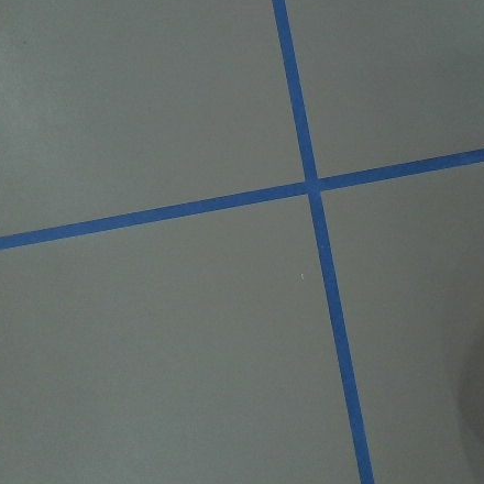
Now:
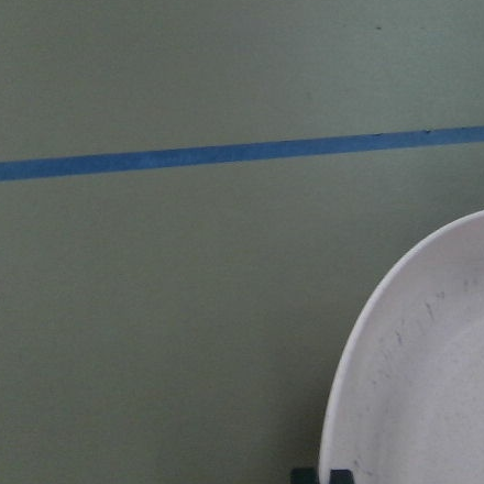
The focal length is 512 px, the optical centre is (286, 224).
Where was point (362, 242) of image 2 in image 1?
out of view
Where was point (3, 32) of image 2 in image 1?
[360, 68]
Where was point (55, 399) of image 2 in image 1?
[437, 300]
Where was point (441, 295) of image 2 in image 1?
out of view
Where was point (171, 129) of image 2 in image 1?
[477, 134]
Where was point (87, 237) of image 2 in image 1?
[438, 211]
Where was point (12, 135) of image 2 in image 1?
[383, 148]
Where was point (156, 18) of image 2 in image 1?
[457, 41]
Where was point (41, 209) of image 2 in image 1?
[410, 196]
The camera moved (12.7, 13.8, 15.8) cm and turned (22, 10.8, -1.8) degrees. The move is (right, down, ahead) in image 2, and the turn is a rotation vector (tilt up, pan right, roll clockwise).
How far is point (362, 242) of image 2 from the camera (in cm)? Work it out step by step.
Same point in image 1: out of view, so can't triangulate
Depth ≈ 24.1 cm
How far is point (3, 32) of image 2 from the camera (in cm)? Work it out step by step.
Same point in image 1: (360, 68)
Lens distortion: small
With the camera's turn undone = (360, 68) rotated by (-22, -10.8, 1.8) degrees = (262, 271)
Disparity in x = 262 − 3 = 259 px
Pixels from centre = 262 − 286 = -24 px
Depth = (focal length × move right − pixels from centre × move ahead) / disparity = (512 × 12.7 − (-24) × 15.8) / 259 = (6502.4 − (-379.2)) / 259 = 6881.6 / 259 = 26.6 cm
